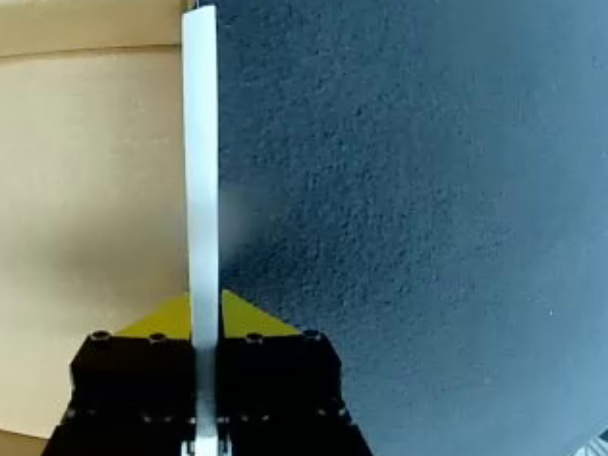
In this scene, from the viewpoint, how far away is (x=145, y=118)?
0.310ft

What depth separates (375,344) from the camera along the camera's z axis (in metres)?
0.133

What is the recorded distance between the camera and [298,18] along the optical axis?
0.096m

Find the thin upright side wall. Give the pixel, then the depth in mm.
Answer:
(201, 155), 65 mm

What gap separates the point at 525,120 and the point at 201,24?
11.5 centimetres

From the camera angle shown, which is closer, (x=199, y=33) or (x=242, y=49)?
(x=199, y=33)

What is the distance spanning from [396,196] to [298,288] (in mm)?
39

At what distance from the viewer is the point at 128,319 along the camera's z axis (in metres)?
0.110

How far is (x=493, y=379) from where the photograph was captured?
0.518 ft

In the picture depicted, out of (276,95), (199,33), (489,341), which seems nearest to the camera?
(199,33)

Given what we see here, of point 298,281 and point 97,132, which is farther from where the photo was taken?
point 298,281

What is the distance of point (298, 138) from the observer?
106mm

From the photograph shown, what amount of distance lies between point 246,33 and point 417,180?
6.5cm

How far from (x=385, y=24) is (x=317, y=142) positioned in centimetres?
3.9

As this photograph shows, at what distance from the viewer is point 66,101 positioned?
8.7 cm

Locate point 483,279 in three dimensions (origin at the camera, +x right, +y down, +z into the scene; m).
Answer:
(0.065, 0.020, 0.137)

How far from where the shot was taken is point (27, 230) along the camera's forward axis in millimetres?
95

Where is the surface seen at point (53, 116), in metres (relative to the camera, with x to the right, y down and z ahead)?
(-0.064, -0.027, 0.088)
